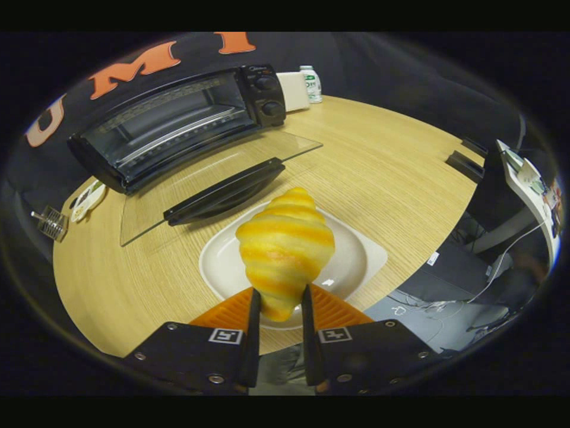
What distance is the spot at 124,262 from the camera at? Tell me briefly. From where the picture was taken, the spot at 124,262 is about 209 mm away.
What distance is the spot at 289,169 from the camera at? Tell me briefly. From where the picture was taken, the spot at 289,169 is about 277 mm away.
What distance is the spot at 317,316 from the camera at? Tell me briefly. From where the picture was taken, the spot at 317,316 is about 92 mm away.
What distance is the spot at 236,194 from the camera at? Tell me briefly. From where the picture was taken, the spot at 236,194 is about 211 mm away.
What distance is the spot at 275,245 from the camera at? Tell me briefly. From where the picture was taken, the spot at 275,245 is about 113 mm away.
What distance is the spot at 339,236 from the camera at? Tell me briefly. From where the picture was taken, the spot at 339,236 is about 202 mm away.
